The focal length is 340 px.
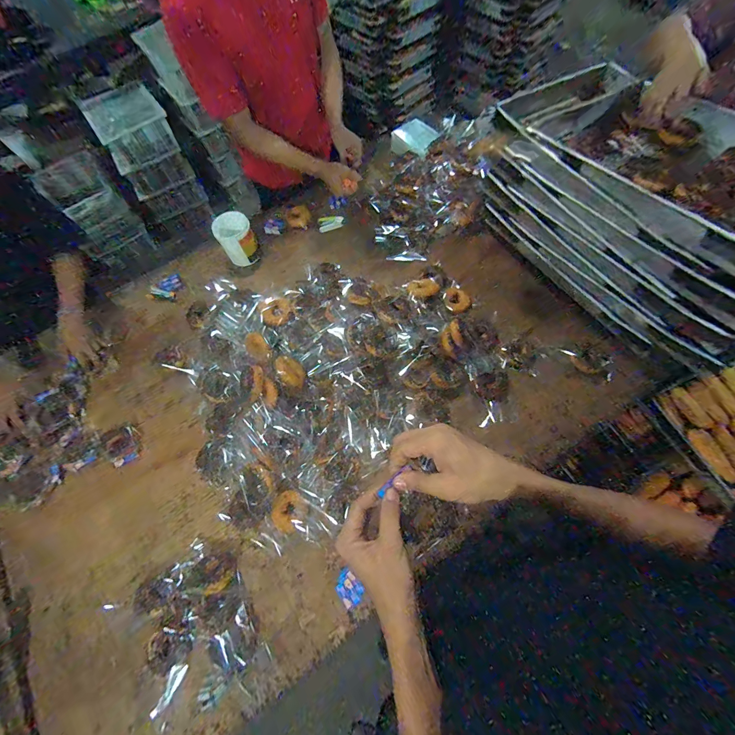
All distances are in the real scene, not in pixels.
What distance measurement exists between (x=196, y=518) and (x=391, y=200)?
3.341 ft

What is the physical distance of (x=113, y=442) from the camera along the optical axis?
87.3cm

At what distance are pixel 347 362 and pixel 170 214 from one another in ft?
2.41

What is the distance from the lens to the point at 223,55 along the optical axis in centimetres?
87.2

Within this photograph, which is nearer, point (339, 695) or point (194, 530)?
point (339, 695)

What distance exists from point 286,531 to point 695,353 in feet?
3.11

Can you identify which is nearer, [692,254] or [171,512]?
[692,254]

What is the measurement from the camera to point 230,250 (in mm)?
1047

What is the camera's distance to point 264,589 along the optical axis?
0.74 metres

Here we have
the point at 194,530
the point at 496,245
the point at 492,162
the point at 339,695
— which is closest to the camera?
the point at 339,695

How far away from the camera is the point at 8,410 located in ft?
2.80

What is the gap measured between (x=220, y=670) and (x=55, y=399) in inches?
30.01

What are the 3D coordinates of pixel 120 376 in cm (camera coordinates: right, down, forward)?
(-68.6, 2.5, 95.8)

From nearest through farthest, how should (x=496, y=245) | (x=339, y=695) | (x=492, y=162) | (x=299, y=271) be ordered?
(x=339, y=695)
(x=492, y=162)
(x=496, y=245)
(x=299, y=271)

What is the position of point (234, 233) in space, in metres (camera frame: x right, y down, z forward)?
(-0.395, -0.399, 1.022)

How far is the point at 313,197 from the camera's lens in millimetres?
1073

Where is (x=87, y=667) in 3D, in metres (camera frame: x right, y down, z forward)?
(-0.575, 0.616, 0.706)

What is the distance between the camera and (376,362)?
85.7 centimetres

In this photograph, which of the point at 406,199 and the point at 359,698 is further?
the point at 406,199

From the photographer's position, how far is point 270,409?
0.82 metres

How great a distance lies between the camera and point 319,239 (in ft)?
3.63

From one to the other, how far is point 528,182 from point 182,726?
1362 millimetres

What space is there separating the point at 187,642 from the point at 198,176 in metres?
1.19
